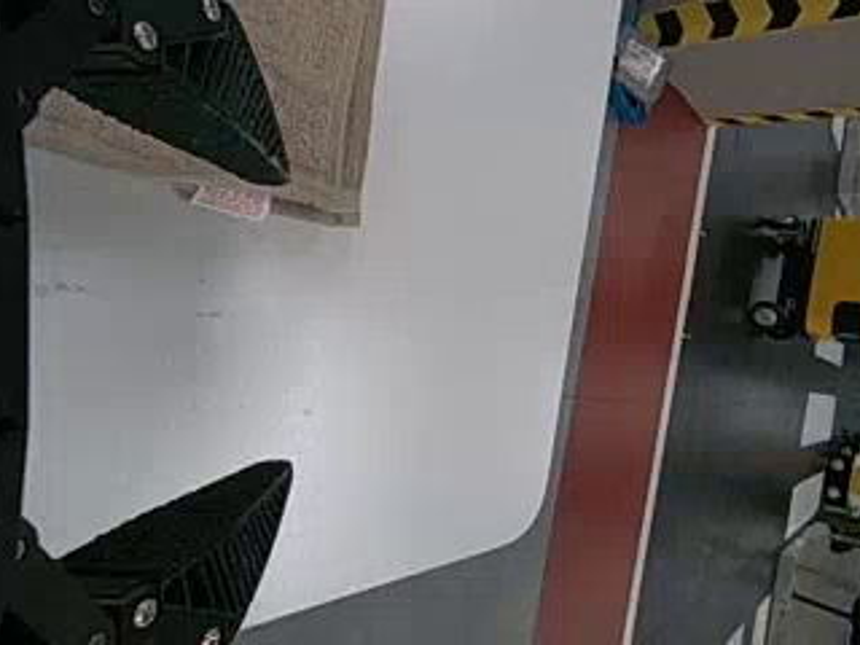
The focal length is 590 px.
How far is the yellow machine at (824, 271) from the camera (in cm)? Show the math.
Actual span ~ 74.4 cm
Opposite edges: (819, 338), (829, 218)
Span in the image = sqrt((829 - 819)**2 + (338 - 218)**2) = 120 px
Distance = focal length * actual span / span in the image = 590 * 74.4 / 120 = 365.8 cm
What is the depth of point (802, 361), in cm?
546.0
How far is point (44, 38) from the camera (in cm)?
12.2
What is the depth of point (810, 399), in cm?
600.8
